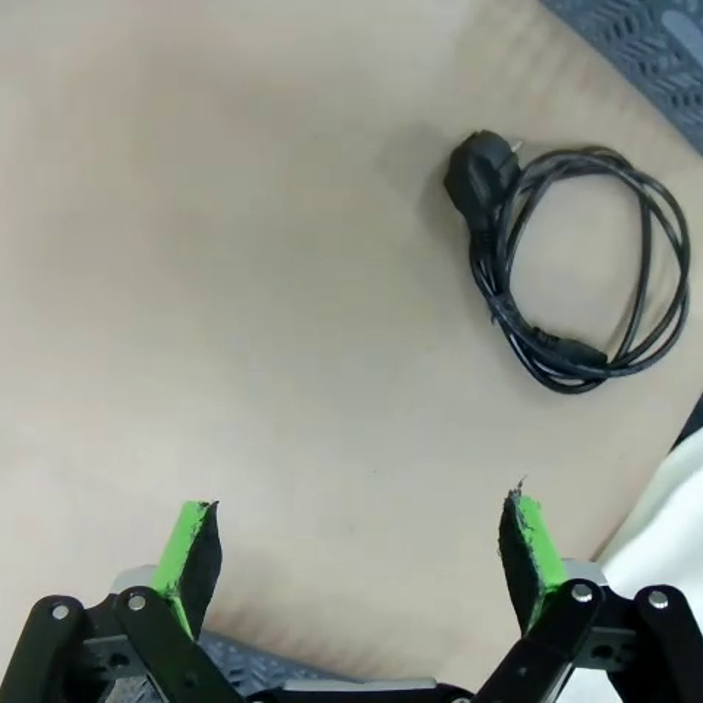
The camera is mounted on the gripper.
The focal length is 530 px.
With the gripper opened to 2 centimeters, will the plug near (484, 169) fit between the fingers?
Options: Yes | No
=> No
